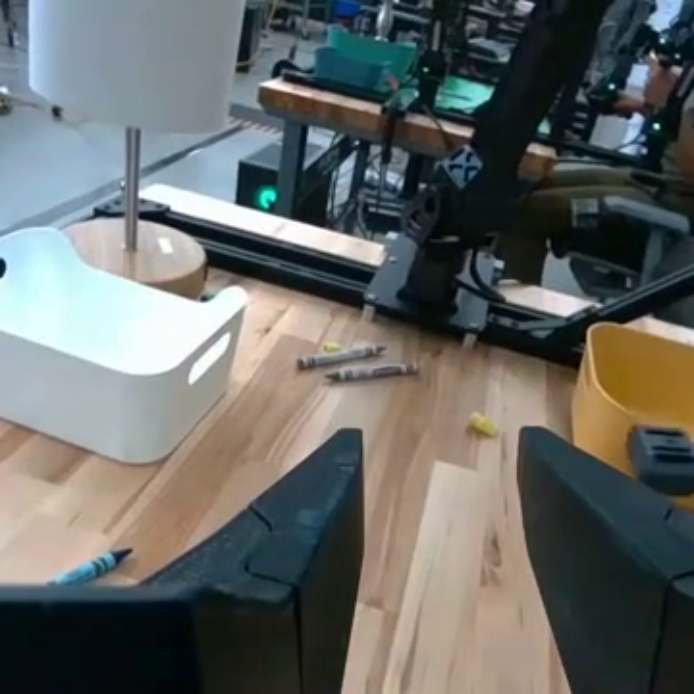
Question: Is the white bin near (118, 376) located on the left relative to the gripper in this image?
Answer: Yes.

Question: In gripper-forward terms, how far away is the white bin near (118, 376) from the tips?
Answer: Roughly 24.7 centimetres.

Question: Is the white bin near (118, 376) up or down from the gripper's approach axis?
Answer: Down.

